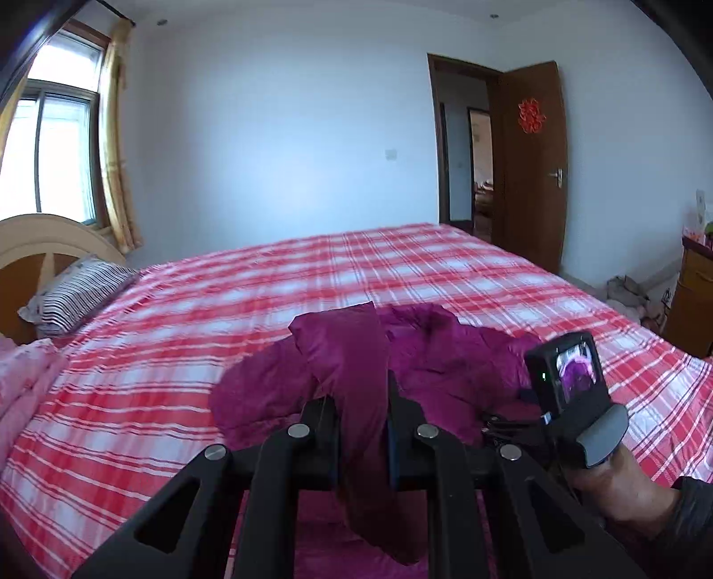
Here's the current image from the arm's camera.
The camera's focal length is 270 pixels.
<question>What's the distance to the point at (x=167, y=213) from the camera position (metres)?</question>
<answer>1.7 metres.</answer>
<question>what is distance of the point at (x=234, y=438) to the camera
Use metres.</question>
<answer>0.3 metres.</answer>
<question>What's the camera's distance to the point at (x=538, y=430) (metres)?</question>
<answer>0.2 metres.</answer>
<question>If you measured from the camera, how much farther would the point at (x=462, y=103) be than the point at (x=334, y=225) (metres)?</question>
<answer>1.1 metres.</answer>
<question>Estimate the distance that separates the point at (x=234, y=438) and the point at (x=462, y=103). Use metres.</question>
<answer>4.7 metres.</answer>
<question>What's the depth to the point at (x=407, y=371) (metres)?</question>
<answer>0.3 metres.</answer>
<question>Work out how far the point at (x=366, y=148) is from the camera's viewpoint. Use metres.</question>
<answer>1.9 metres.</answer>
